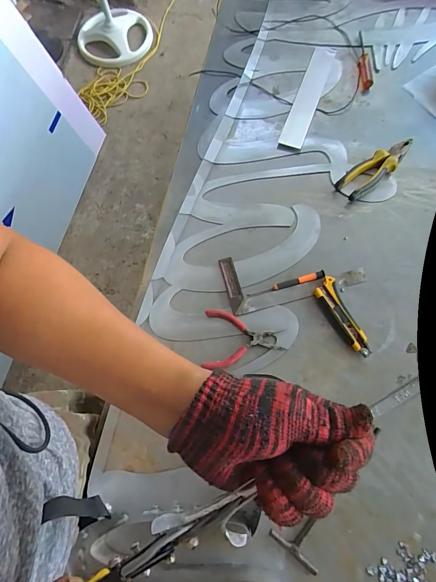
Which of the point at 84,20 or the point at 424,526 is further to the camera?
the point at 84,20

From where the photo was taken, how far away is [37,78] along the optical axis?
135.9cm

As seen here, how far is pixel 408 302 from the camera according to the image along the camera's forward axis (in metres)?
0.644

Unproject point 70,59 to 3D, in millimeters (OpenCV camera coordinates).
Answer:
(-796, -1251, 1905)

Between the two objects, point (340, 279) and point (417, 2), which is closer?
point (340, 279)

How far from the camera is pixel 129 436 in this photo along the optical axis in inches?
22.94

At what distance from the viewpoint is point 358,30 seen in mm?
898

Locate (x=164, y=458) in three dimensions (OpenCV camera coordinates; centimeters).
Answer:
(-8.5, 27.0, 56.8)

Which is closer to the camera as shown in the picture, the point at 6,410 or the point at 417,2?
the point at 6,410

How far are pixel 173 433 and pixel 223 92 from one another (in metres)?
0.803

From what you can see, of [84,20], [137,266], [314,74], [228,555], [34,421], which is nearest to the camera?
[34,421]

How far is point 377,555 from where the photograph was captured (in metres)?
0.511

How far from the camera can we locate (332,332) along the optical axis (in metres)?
0.622

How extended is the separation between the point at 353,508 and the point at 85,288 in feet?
1.668

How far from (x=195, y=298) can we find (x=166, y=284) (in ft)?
0.208

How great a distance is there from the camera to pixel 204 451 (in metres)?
0.246

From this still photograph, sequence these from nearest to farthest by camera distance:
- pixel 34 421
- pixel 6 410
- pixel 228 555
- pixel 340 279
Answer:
pixel 6 410 → pixel 34 421 → pixel 228 555 → pixel 340 279

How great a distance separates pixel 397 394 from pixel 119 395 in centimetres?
21.0

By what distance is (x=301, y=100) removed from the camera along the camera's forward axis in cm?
82.0

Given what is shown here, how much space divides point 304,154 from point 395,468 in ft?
2.004

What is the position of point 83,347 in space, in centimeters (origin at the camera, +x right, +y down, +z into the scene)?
(-10.7, 4.4, 27.9)

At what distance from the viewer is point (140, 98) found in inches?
74.93

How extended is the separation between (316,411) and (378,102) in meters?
0.816
